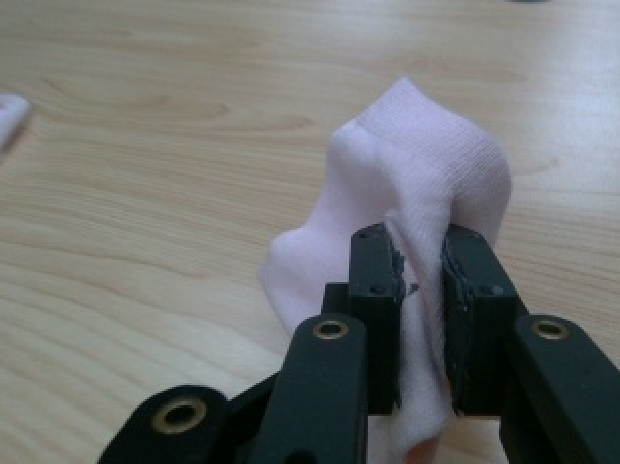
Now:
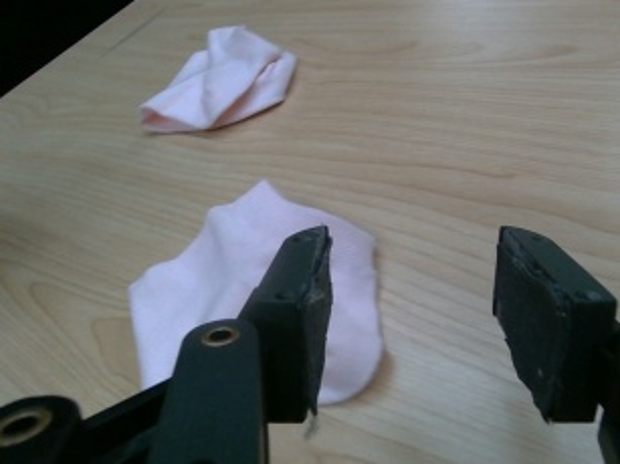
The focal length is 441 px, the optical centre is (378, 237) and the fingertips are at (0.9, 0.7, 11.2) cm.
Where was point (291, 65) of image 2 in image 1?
[18, 115]
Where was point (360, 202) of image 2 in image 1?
[33, 305]
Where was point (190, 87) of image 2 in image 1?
out of view
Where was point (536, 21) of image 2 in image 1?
[286, 85]
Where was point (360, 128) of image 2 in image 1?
[71, 204]
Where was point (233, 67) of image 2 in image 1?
out of view
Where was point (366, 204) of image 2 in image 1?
[41, 307]
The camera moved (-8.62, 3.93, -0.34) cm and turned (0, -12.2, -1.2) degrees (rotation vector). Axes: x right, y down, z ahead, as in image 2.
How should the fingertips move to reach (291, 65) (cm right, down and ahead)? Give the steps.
Match in image 1: (18, 115)
Lens distortion: small
Corrected for the turn = (18, 115) rotated by (0, 12.2, 1.2) degrees = (155, 125)
Shift in x = 155 - 291 = -136 px
Pixels from centre = 155 - 378 = -223 px
Depth = (focal length · move right - pixels from centre · move ahead) / shift = (441 · (-8.62) - (-223) · (-0.34)) / (-136) = (-3801.42 - 75.82) / (-136) = -3877.24 / (-136) = 28.5 cm
Right of the camera = (x - centre x) · depth / focal length = (291 - 378) · 28.5 / 441 = -5.6 cm
Down from the camera = (y - centre y) · depth / focal length = (65 - 237) · 28.5 / 441 = -11.1 cm
Offset = (right, down, depth) - fingertips = (-5.6, -11.1, 28.5) - (0.9, 0.7, 11.2) = (-6.5, -11.8, 17.3) cm
If I closed now, would that point be between the fingertips? no
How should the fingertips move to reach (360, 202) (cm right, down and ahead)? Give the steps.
Match in image 1: (33, 305)
Lens distortion: small
Corrected for the turn = (33, 305) rotated by (0, 12.2, 1.2) degrees = (163, 291)
Shift in x = 163 - 360 = -197 px
Pixels from centre = 163 - 378 = -215 px
Depth = (focal length · move right - pixels from centre · move ahead) / shift = (441 · (-8.62) - (-215) · (-0.34)) / (-197) = (-3801.42 - 73.1) / (-197) = -3874.52 / (-197) = 19.7 cm
Right of the camera = (x - centre x) · depth / focal length = (360 - 378) · 19.7 / 441 = -0.8 cm
Down from the camera = (y - centre y) · depth / focal length = (202 - 237) · 19.7 / 441 = -1.6 cm
Offset = (right, down, depth) - fingertips = (-0.8, -1.6, 19.7) - (0.9, 0.7, 11.2) = (-1.7, -2.3, 8.5) cm
If I closed now, would that point be between the fingertips? no
